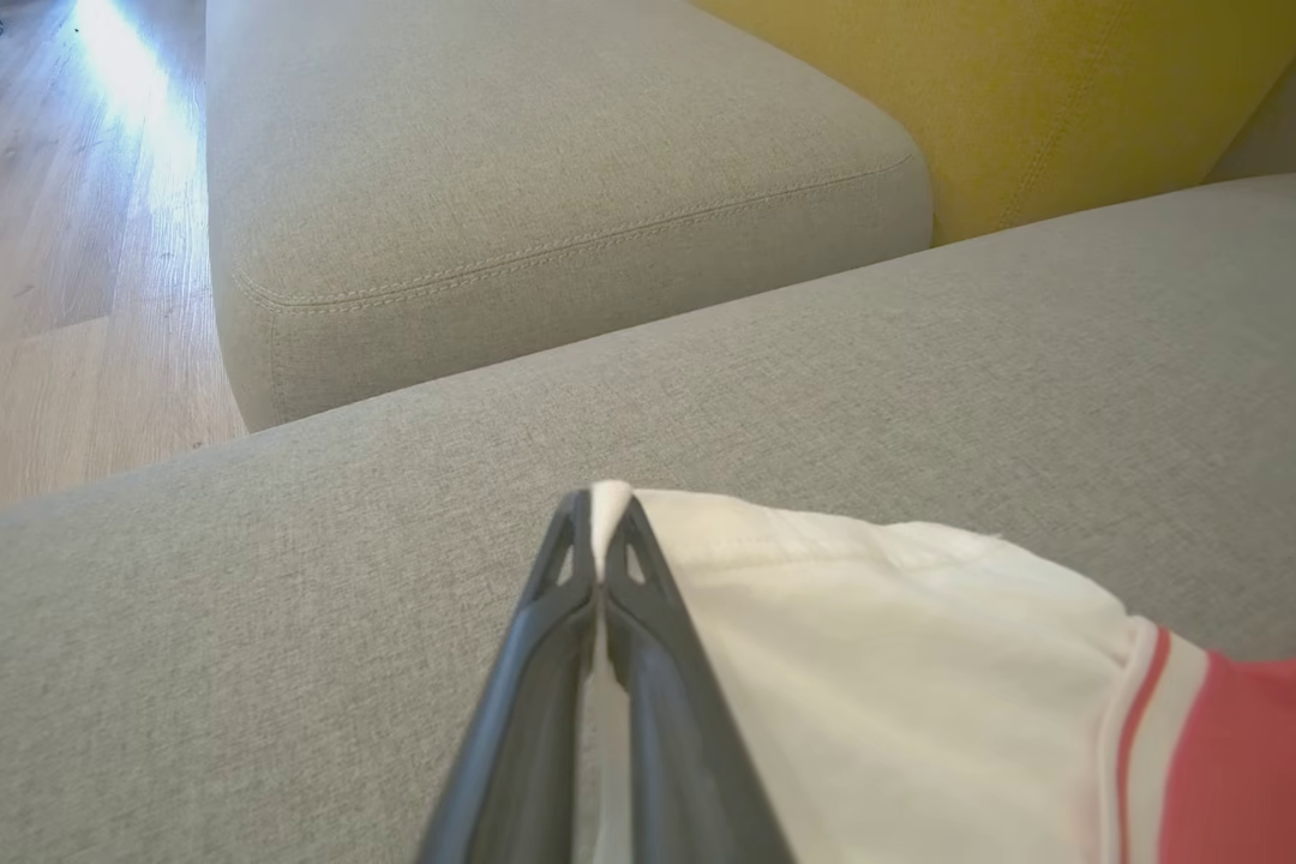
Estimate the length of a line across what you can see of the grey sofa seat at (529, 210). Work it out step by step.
Real span ≈ 55.3 cm
Edge pixels: (210, 215), (931, 204)
Apparent span = sqrt((931 - 210)^2 + (215 - 204)^2) = 721 px
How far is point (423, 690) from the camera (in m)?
0.152
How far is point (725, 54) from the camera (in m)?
0.527
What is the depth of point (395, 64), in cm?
48.2
